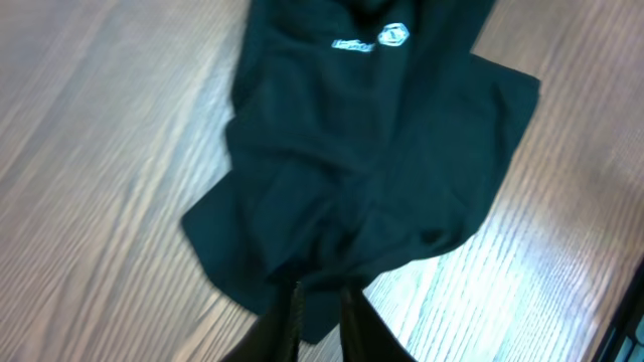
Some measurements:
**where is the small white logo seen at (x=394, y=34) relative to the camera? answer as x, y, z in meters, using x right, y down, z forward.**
[0.070, -0.144, 0.318]

